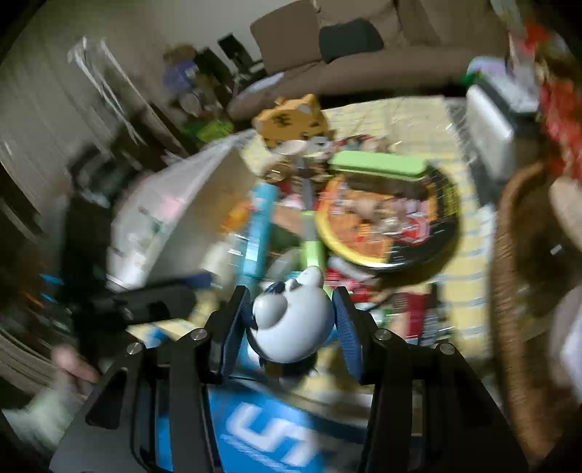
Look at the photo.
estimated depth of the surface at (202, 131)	1468 millimetres
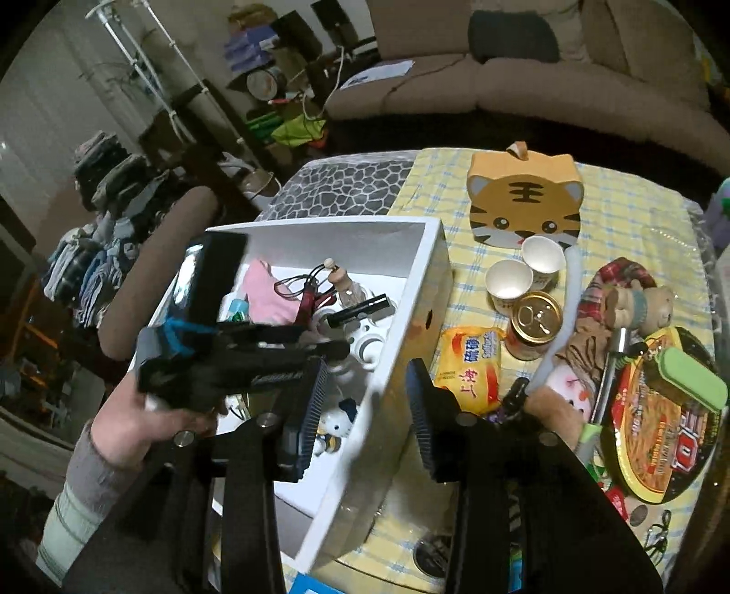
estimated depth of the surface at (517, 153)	240 millimetres
